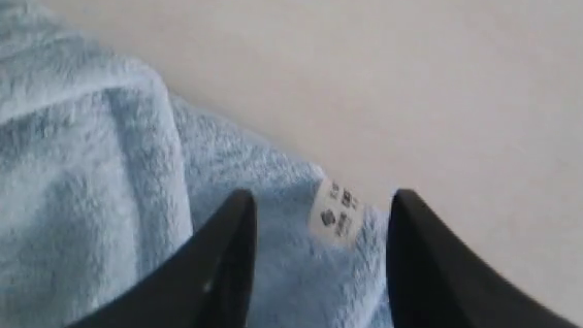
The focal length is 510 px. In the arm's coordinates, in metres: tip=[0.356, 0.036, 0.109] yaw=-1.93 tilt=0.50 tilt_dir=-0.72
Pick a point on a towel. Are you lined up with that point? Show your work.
Towel: at (116, 169)
Where the gripper would land: (277, 190)
Error right in the image ~ -0.063 m
Error up in the image ~ 0.009 m
Image right, in the arm's axes = (cos(yaw), sin(yaw)) = (cos(-1.93), sin(-1.93)) = (-0.352, -0.936)
Image up, in the arm's axes = (-sin(yaw), cos(yaw)) = (0.936, -0.352)
Move = error right * image right + error up * image up = -0.063 * (-0.352, -0.936) + 0.009 * (0.936, -0.352) = (0.031, 0.056) m
New position = tip + move = (0.356, 0.036) + (0.031, 0.056) = (0.387, 0.092) m
Length of the move = sqrt(0.031**2 + 0.056**2) = 0.064 m
Lined up (within 0.02 m)? 0.064 >= 0.02, so no
